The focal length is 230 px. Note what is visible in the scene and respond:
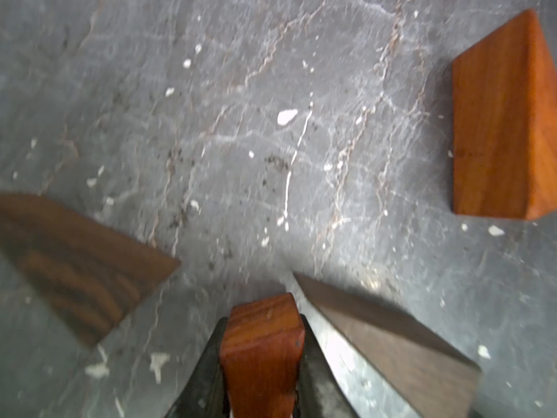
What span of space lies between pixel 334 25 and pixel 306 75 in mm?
23

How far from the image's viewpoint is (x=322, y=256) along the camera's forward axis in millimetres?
99

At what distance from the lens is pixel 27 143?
0.08 metres

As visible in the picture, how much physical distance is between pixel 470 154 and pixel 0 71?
0.19 metres

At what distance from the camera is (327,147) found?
0.10 meters

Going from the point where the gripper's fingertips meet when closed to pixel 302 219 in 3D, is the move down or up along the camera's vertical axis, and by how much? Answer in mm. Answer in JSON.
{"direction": "up", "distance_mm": 43}

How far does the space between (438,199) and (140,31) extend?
14.1 centimetres

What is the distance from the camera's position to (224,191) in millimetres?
94

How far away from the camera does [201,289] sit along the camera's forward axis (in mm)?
93

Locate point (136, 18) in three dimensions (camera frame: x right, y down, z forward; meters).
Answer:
(-0.058, -0.072, 0.087)

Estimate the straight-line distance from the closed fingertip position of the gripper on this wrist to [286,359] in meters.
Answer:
0.03

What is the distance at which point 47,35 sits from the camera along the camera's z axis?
0.08m

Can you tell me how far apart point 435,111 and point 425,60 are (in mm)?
21

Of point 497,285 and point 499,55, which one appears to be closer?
point 499,55

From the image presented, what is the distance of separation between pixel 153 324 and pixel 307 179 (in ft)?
0.27

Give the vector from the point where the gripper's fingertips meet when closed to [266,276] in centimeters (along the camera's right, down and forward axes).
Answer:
(0.2, -2.1, 0.0)

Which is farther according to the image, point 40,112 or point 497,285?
point 497,285

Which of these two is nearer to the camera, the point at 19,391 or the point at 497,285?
the point at 19,391

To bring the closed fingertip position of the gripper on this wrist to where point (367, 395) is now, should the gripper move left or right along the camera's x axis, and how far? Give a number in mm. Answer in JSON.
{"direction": "right", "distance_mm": 44}

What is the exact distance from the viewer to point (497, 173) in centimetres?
8.7

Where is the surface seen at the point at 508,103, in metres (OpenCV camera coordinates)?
(0.077, -0.033, 0.083)

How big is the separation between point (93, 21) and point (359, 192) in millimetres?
126

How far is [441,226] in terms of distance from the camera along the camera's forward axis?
106 mm

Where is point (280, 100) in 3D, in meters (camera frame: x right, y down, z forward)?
(0.001, -0.042, 0.096)

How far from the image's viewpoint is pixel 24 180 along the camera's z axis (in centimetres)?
8.4
